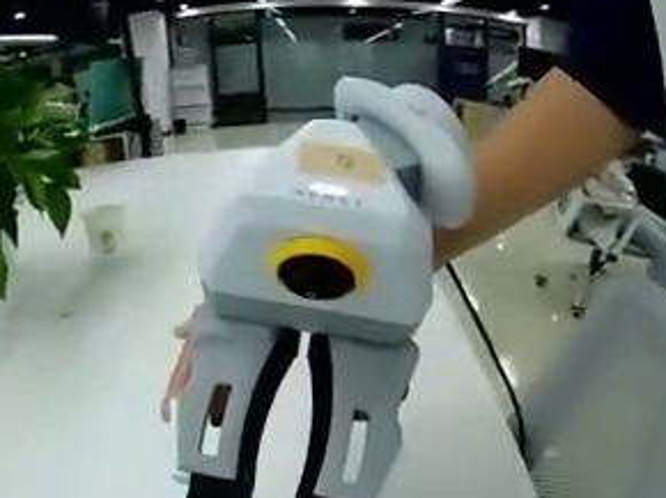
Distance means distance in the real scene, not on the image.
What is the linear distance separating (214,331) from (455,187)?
3.97 inches

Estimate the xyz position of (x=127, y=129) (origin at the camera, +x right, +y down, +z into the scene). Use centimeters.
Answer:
(-73.7, -47.8, 166.5)

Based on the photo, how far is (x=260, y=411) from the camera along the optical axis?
0.168 meters

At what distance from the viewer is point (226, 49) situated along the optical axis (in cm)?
599.5

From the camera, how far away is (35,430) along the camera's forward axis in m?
0.346

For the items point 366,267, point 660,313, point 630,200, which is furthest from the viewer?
point 630,200

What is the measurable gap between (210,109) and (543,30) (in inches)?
182.44

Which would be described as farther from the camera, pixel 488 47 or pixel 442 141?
pixel 488 47

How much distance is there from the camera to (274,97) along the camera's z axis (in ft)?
20.522

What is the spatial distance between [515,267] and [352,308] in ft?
8.893

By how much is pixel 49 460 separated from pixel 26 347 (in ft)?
0.704

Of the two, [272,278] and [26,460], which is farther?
[26,460]

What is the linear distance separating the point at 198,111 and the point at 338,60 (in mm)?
1971

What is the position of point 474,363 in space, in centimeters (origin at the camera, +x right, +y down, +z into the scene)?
(14.5, 10.9, 46.5)

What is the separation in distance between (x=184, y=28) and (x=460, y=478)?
665.1 centimetres

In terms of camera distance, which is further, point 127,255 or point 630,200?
point 630,200

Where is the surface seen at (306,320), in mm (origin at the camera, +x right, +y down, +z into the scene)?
(-9, 25, 166)

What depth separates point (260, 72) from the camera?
20.092ft

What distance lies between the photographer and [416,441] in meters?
0.360

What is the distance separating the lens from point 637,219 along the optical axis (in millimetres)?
1884

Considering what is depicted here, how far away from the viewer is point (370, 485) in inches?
5.93

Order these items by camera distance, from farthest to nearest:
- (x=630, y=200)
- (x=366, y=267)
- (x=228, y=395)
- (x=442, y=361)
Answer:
(x=630, y=200), (x=442, y=361), (x=228, y=395), (x=366, y=267)

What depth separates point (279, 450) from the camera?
0.345m
